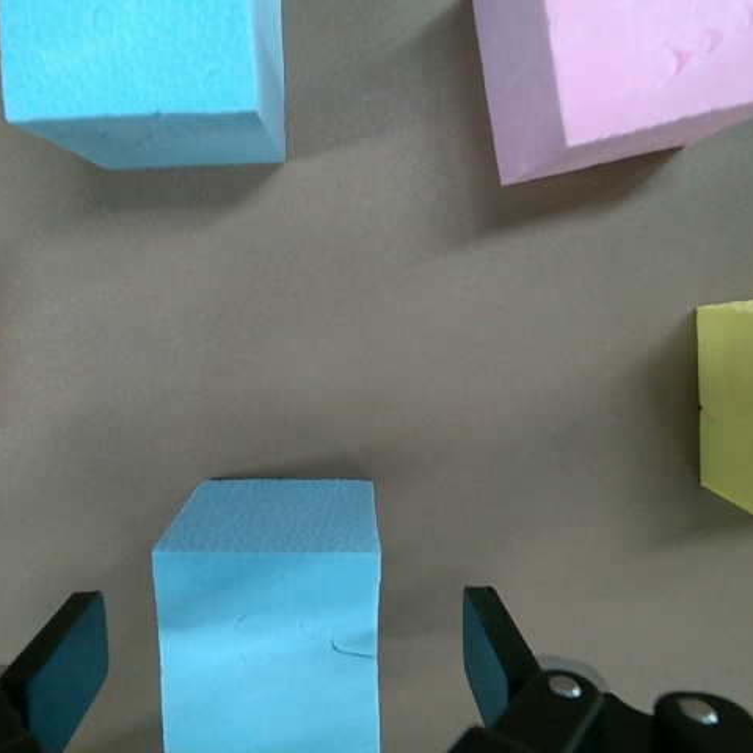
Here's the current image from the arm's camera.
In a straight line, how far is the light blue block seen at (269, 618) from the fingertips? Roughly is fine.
1 centimeter.
